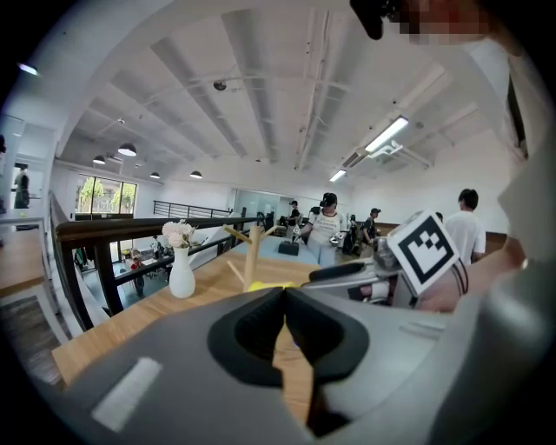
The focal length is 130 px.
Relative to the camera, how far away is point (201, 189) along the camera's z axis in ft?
18.12

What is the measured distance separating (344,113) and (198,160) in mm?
6391

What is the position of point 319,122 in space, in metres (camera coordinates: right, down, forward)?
(0.929, -2.429, 2.683)

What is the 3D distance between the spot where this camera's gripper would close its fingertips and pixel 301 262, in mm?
1080

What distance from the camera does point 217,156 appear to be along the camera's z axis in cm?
547.2

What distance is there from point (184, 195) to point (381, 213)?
8.26 metres

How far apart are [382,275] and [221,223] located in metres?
1.29

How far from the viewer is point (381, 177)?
12.191ft

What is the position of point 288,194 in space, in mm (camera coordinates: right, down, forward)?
(338, -1199, 5704)

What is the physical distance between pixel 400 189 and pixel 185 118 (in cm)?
679.7

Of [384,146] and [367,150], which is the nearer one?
[384,146]

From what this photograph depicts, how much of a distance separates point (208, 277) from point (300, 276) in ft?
1.80

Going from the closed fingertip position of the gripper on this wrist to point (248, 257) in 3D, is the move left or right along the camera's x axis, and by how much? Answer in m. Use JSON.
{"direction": "left", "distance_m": 0.072}

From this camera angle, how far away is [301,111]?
2544 millimetres

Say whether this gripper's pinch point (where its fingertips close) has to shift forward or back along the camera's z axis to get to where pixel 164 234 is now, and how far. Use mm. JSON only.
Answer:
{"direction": "forward", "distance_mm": 238}

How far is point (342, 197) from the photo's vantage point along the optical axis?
18.772 ft

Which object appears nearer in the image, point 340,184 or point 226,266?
point 226,266

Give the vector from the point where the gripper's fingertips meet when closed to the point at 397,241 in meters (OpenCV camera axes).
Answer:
(0.119, -0.032, 0.005)

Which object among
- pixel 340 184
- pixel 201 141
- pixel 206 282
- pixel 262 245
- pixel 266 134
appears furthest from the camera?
pixel 340 184

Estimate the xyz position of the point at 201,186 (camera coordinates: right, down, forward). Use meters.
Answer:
(-3.790, -1.652, 5.520)

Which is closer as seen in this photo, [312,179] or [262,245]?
[262,245]

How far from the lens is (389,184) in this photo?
332.9 centimetres

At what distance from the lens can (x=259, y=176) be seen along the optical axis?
5652 millimetres

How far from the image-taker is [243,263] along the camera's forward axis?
2.917 ft

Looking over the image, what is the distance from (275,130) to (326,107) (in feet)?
5.85

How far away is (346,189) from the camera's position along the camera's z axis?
5699 millimetres

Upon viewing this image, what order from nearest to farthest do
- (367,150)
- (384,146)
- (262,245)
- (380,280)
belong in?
(380,280) < (262,245) < (384,146) < (367,150)
